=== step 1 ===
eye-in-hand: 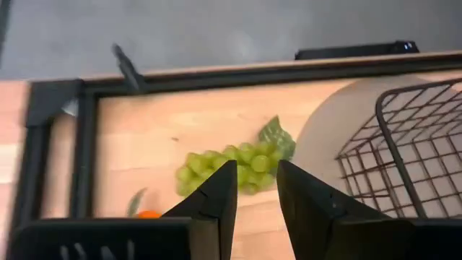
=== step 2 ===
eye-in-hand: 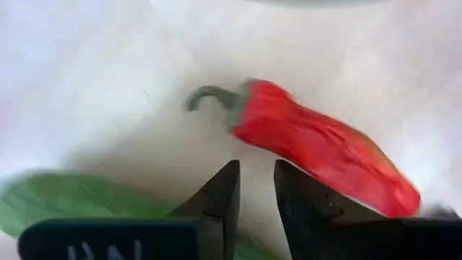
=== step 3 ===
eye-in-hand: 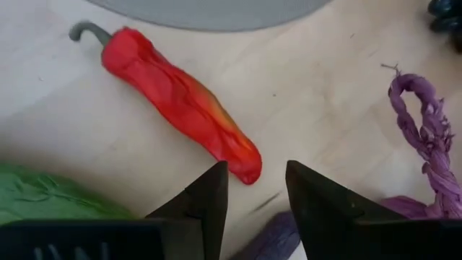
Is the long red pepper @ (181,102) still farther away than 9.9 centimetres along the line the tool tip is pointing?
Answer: No
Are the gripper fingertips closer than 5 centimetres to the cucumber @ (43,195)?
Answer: No
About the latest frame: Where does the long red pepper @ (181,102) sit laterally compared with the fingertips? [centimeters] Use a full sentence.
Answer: Measured left/right from the fingertips, the long red pepper @ (181,102) sits 4.2 centimetres to the left.
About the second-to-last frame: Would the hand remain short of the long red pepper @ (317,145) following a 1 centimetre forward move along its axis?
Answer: Yes
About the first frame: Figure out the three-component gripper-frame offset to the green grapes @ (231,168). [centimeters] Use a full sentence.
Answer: To bring the fingertips to the green grapes @ (231,168), the gripper must move 1.1 centimetres to the left, 1.0 centimetres up and 1.3 centimetres back.
